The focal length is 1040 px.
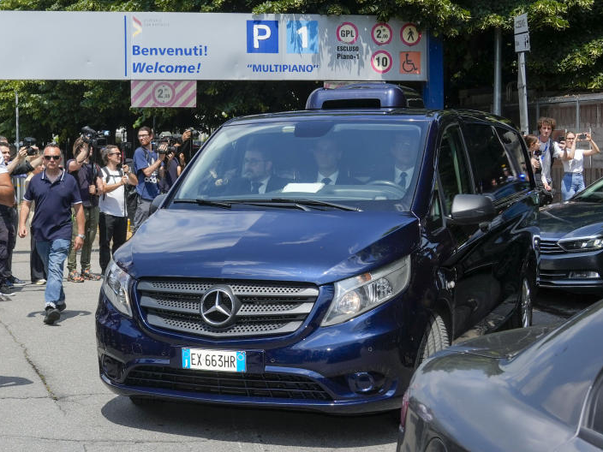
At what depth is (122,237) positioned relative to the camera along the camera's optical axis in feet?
44.3

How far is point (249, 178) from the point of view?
21.3ft

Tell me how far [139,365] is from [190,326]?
362mm

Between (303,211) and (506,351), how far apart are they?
2.94m

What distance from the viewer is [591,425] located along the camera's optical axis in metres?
2.26

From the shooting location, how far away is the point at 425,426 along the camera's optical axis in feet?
9.50

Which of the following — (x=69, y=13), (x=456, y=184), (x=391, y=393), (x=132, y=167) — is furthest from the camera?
(x=69, y=13)

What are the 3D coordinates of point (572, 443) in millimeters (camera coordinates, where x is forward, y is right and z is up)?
(2259, 594, -478)

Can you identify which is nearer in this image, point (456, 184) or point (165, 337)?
point (165, 337)

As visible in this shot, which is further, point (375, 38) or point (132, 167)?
point (375, 38)

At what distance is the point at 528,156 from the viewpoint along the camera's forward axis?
27.8 feet

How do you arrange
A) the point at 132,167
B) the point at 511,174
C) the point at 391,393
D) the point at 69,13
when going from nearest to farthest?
the point at 391,393 → the point at 511,174 → the point at 132,167 → the point at 69,13

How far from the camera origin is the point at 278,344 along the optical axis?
16.9ft

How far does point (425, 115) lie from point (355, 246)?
160cm

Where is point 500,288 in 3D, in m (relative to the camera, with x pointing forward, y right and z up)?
(6.83, 1.32, -0.41)

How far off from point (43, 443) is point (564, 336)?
3692 mm

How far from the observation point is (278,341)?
16.9ft

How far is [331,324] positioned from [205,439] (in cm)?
102

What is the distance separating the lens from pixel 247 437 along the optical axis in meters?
5.61

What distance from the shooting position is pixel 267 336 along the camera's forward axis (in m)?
5.19

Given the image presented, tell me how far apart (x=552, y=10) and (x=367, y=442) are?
50.5ft

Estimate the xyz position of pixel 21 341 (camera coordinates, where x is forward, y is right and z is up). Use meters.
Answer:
(8.81, -2.36, -0.98)
